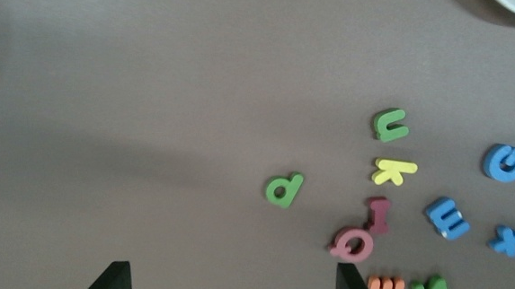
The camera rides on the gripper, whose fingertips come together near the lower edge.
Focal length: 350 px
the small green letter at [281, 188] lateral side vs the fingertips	right
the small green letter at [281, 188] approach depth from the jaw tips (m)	0.14
